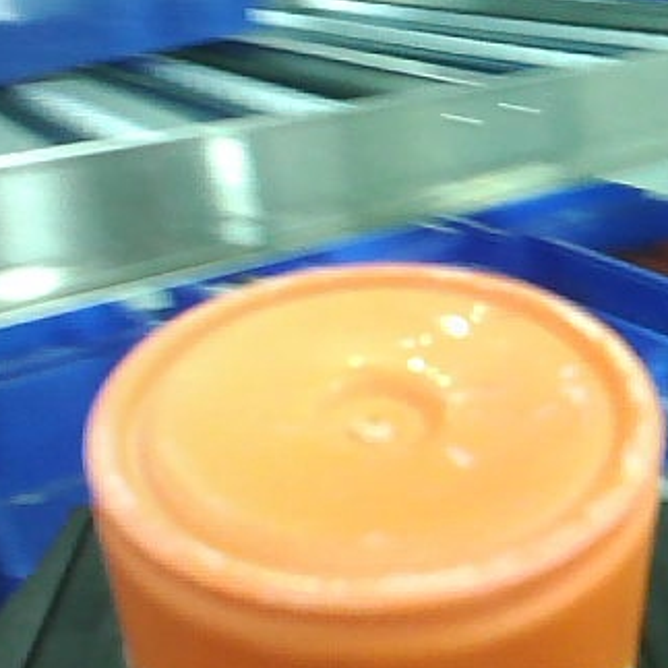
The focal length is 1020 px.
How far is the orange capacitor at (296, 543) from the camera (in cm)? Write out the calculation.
True size ~ 4.1 cm
Opposite edges: (100, 543), (652, 543)
Size in the image = 652 - 100 = 552 px
Depth = focal length * true size / size in the image = 1020 * 4.1 / 552 = 7.6 cm
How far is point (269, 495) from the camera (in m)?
0.076
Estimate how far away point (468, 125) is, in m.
0.801
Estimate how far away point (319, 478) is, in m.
0.077
